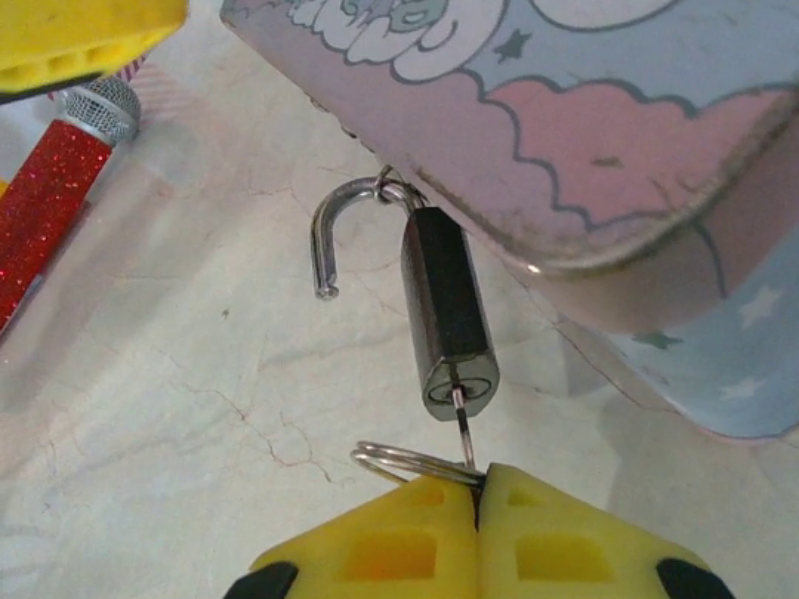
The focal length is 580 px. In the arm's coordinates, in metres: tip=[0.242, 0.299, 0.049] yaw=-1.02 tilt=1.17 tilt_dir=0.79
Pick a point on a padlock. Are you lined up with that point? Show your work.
Padlock: pixel (447, 311)
Where the gripper would land if lowered vertically: (563, 540)
Gap right in the picture ≈ -0.001 m
Gap up in the picture ≈ 0.029 m
Picture right, in the arm's axes = (cos(yaw), sin(yaw)) = (cos(-1.02), sin(-1.02)) = (0.523, -0.852)
Picture up, in the arm's axes = (-sin(yaw), cos(yaw)) = (0.852, 0.523)
Move = gap right * picture right + gap up * picture up = -0.001 * (0.523, -0.852) + 0.029 * (0.852, 0.523) = (0.024, 0.016) m
Goal = tip + move = (0.242, 0.299) + (0.024, 0.016) = (0.266, 0.315) m
Length of the move = sqrt(0.024^2 + 0.016^2) = 0.029 m
Lined up (within 0.02 m)? 0.029 >= 0.02, so no
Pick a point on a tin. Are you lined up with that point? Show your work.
Tin: pixel (666, 145)
Where the gripper would land if lowered vertically: (563, 540)
Gap right in the picture ≈ 0.044 m
Gap up in the picture ≈ 0.014 m
Picture right, in the arm's axes = (cos(yaw), sin(yaw)) = (cos(-1.02), sin(-1.02)) = (0.523, -0.852)
Picture up, in the arm's axes = (-sin(yaw), cos(yaw)) = (0.852, 0.523)
Move = gap right * picture right + gap up * picture up = 0.044 * (0.523, -0.852) + 0.014 * (0.852, 0.523) = (0.035, -0.030) m
Goal = tip + move = (0.242, 0.299) + (0.035, -0.030) = (0.277, 0.269) m
Length of the move = sqrt(0.035^2 + (-0.030)^2) = 0.046 m
Lined up (within 0.02 m)? 0.046 >= 0.02, so no
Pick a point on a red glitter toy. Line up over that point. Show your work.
Red glitter toy: pixel (45, 206)
Where the gripper would land if lowered vertically: (563, 540)
Gap right in the picture ≈ -0.324 m
Gap up in the picture ≈ 0.229 m
Picture right, in the arm's axes = (cos(yaw), sin(yaw)) = (cos(-1.02), sin(-1.02)) = (0.523, -0.852)
Picture up, in the arm's axes = (-sin(yaw), cos(yaw)) = (0.852, 0.523)
Move = gap right * picture right + gap up * picture up = -0.324 * (0.523, -0.852) + 0.229 * (0.852, 0.523) = (0.026, 0.396) m
Goal = tip + move = (0.242, 0.299) + (0.026, 0.396) = (0.268, 0.695) m
Length of the move = sqrt(0.026^2 + 0.396^2) = 0.397 m
Lined up before the move (within 0.02 m)? 0.397 >= 0.02, so no
